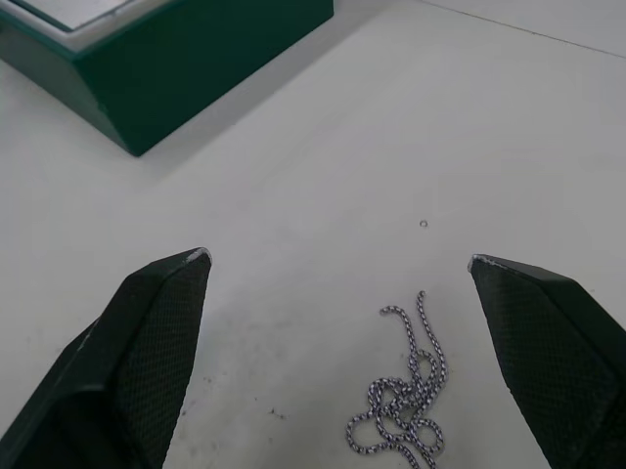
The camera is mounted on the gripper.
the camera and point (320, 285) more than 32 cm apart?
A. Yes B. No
B
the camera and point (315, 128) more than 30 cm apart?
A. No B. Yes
A
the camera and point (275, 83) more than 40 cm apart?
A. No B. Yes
A
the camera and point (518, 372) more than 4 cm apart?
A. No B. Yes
B
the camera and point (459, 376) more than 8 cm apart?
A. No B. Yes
B
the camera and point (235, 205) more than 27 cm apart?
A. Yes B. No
B
